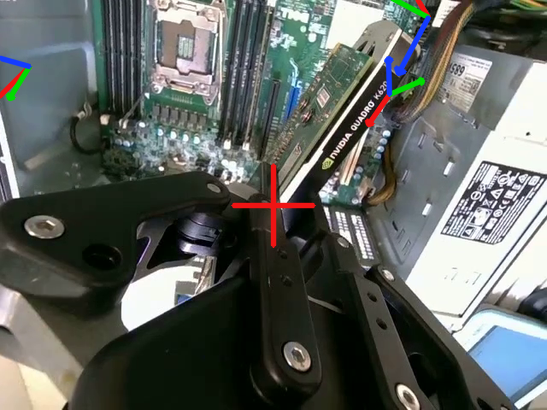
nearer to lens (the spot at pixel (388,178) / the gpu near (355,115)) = The gpu near (355,115).
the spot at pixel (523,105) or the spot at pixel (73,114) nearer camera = The spot at pixel (523,105).
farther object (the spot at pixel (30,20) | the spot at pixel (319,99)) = The spot at pixel (30,20).
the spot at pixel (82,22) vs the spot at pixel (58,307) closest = The spot at pixel (58,307).
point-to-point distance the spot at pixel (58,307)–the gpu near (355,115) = 10 centimetres.
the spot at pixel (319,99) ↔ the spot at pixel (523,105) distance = 16 centimetres.
